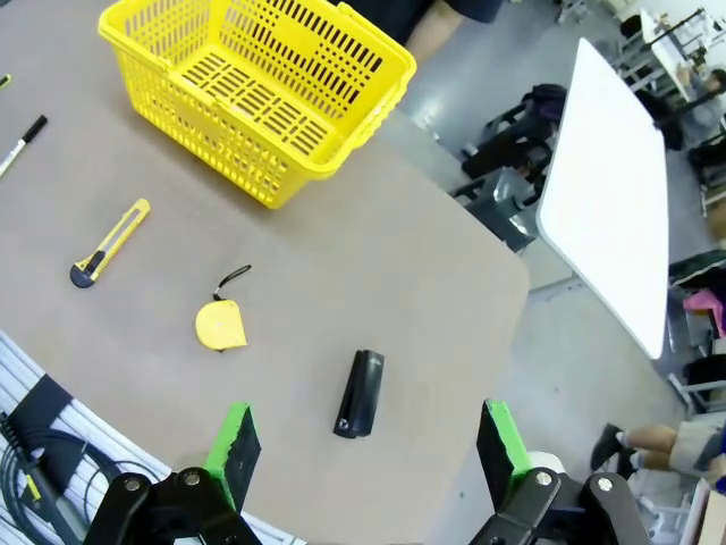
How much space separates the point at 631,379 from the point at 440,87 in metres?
2.190

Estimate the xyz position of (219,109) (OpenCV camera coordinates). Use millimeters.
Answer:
(-143, -170, 366)

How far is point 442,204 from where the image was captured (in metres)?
0.700

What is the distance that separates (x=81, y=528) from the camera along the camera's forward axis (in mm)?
424

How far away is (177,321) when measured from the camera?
0.479 metres

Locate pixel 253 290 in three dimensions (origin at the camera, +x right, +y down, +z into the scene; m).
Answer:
(-0.145, 0.011, 0.530)

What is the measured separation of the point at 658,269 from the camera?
107.2 centimetres

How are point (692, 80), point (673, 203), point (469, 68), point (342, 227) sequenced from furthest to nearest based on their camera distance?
point (673, 203) → point (692, 80) → point (469, 68) → point (342, 227)

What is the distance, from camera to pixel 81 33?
493mm

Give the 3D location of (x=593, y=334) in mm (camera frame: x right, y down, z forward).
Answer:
(1356, 309, 2159)

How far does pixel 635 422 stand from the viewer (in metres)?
2.205

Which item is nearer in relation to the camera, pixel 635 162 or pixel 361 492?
pixel 361 492

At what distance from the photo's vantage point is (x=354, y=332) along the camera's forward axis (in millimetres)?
575

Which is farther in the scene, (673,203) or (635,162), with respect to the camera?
(673,203)

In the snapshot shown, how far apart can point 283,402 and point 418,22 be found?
84.6cm

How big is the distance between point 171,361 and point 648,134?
1.804 meters

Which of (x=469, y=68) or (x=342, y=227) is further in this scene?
(x=469, y=68)

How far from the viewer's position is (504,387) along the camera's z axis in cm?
176.2

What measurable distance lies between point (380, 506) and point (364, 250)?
377 millimetres

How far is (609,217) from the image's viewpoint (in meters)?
0.984

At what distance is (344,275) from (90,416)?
0.456 metres

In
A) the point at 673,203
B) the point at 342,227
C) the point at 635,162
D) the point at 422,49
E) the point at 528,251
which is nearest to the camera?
the point at 342,227

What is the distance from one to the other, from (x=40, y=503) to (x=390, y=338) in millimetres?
599
